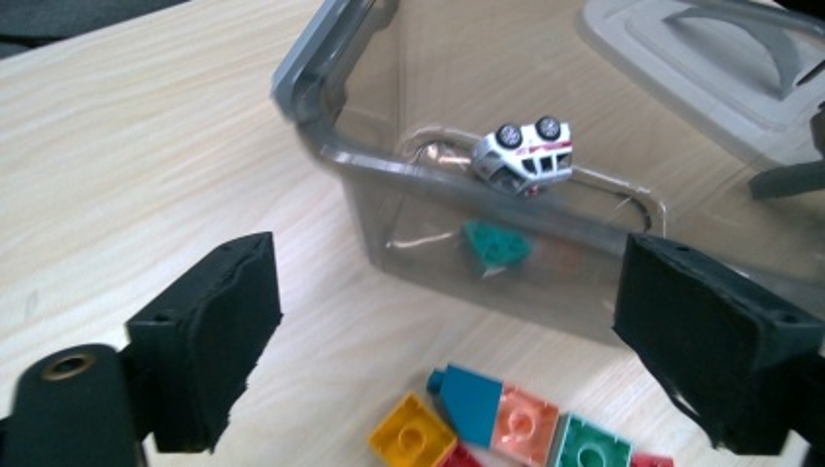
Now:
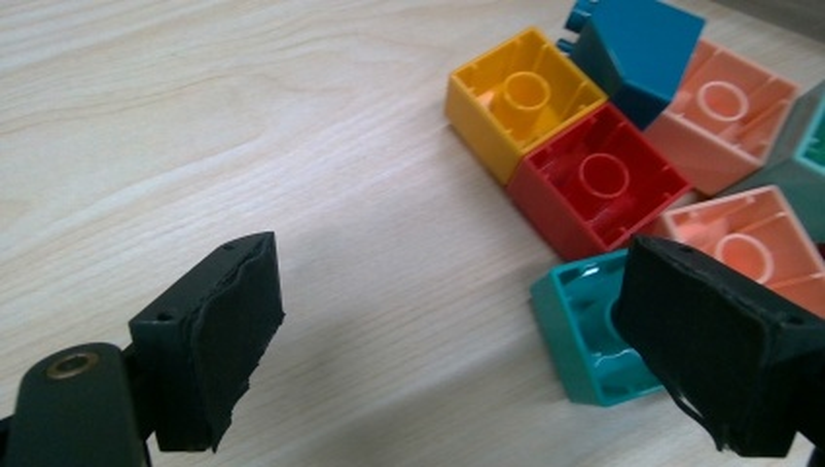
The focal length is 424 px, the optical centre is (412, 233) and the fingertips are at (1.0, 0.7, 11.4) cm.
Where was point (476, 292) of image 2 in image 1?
out of view
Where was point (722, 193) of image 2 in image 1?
out of view
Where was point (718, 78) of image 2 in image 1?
[518, 407]
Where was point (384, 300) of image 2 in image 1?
out of view
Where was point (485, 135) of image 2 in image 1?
out of view
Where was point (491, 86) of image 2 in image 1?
[391, 443]
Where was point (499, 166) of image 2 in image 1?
out of view
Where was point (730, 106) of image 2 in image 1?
[526, 425]
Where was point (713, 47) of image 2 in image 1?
[513, 386]
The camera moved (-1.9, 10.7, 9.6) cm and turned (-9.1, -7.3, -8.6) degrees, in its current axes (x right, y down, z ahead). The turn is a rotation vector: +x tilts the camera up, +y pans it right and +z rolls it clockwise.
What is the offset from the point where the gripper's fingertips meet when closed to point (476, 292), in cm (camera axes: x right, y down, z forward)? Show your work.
In image 1: out of view, so can't triangulate
Depth ≈ 12.1 cm
Right of the camera = (x - centre x) × depth / focal length = (476 - 412) × 12.1 / 424 = 1.8 cm
Down from the camera = (y - centre y) × depth / focal length = (292 - 233) × 12.1 / 424 = 1.7 cm
Offset = (right, down, depth) - fingertips = (1.8, 1.7, 12.1) - (1.0, 0.7, 11.4) = (0.8, 1.0, 0.7) cm
Would closing now pinch that exact spot? maybe
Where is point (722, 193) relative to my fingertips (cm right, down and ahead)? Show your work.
In image 1: out of view, so can't triangulate
Depth ≈ 12.1 cm
Right of the camera ≈ 9.0 cm
Down from the camera ≈ -1.2 cm
Offset = (right, down, depth) - fingertips = (9.0, -1.2, 12.1) - (1.0, 0.7, 11.4) = (8.0, -1.9, 0.7) cm
Would closing now pinch that exact spot? no
